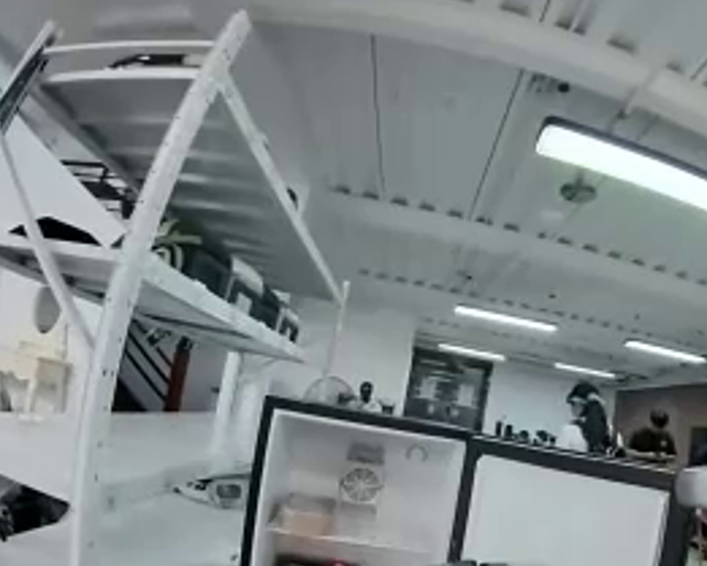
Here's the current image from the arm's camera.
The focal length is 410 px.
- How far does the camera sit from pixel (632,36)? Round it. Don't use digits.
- one hundred thirty-seven centimetres
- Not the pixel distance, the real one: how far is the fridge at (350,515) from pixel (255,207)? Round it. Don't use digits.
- one hundred six centimetres
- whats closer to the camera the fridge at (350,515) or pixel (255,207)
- the fridge at (350,515)
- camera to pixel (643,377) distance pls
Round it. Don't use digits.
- four hundred eleven centimetres
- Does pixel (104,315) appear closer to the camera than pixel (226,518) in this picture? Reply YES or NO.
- YES
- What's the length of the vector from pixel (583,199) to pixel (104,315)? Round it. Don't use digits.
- two hundred eight centimetres
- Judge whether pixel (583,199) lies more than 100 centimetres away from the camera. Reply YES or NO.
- YES
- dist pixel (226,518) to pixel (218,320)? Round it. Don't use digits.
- ninety-six centimetres
